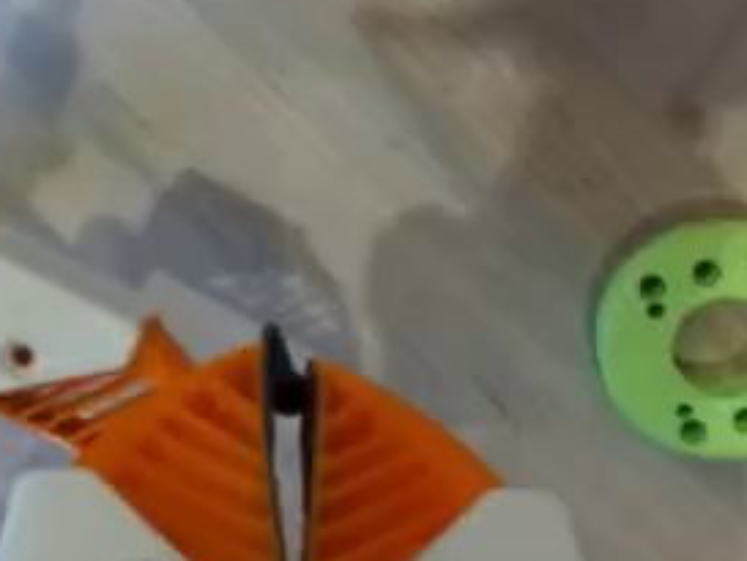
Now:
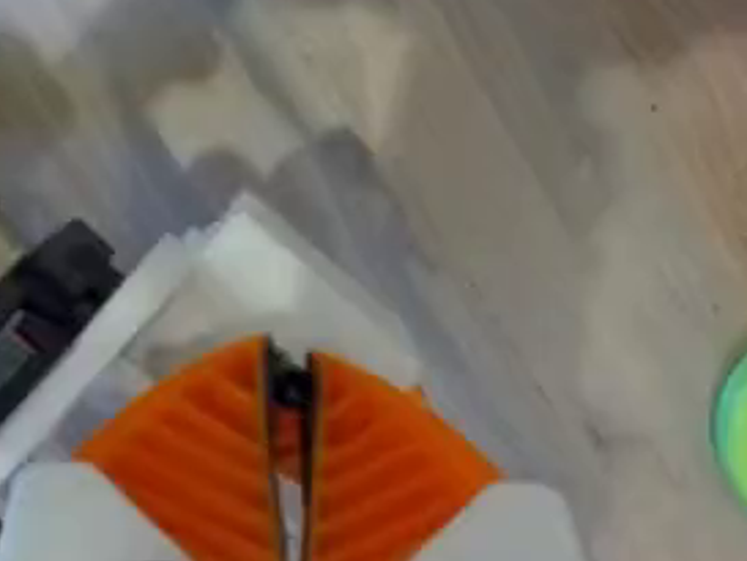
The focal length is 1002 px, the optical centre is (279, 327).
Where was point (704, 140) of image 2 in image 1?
[498, 104]
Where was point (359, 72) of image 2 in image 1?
[187, 123]
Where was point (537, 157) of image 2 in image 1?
[357, 157]
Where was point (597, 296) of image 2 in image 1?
[450, 269]
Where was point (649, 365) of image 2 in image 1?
[518, 322]
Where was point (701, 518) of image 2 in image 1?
[617, 459]
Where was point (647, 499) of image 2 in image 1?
[559, 451]
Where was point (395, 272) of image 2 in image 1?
[267, 290]
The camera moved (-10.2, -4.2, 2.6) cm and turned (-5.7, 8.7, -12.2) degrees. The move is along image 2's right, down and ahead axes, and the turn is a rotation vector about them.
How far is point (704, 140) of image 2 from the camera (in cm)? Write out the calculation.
In image 1: (498, 104)
Lens distortion: small
Without the rotation = (498, 104) rotated by (5.7, -8.7, 12.2) degrees = (399, 40)
Disparity in x = 399 - 704 = -305 px
Pixels from centre = 399 - 279 = 120 px
Depth = (focal length * move right - pixels from centre * move ahead) / disparity = (1002 * (-10.2) - 120 * 2.6) / (-305) = (-10220.4 - 312) / (-305) = -10532.4 / (-305) = 34.5 cm
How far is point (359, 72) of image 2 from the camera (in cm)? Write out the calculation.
In image 1: (187, 123)
Lens distortion: small
Without the rotation = (187, 123) rotated by (5.7, -8.7, 12.2) degrees = (86, -21)
Disparity in x = 86 - 359 = -273 px
Pixels from centre = 86 - 279 = -193 px
Depth = (focal length * move right - pixels from centre * move ahead) / disparity = (1002 * (-10.2) - (-193) * 2.6) / (-273) = (-10220.4 - (-501.8)) / (-273) = -9718.6 / (-273) = 35.6 cm
